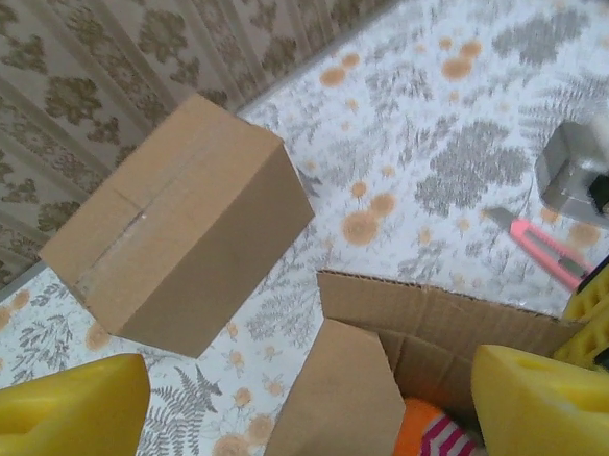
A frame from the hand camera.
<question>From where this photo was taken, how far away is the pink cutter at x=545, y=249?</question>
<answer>43.6 centimeters</answer>
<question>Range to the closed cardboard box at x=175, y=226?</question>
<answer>37.3 centimeters</answer>
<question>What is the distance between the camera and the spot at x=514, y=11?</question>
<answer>60.2 centimeters</answer>
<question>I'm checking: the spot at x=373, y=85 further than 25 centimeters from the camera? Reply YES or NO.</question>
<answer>YES</answer>
